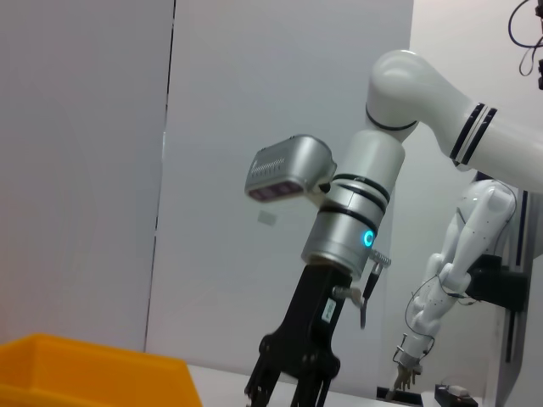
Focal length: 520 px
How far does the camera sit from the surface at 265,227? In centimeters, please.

85.9 cm

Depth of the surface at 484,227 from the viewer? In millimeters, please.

1900 mm

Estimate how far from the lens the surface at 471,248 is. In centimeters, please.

193.5 cm

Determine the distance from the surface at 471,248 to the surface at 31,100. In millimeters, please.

1719 mm

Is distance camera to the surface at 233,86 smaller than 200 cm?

yes

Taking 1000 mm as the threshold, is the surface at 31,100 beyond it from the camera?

no

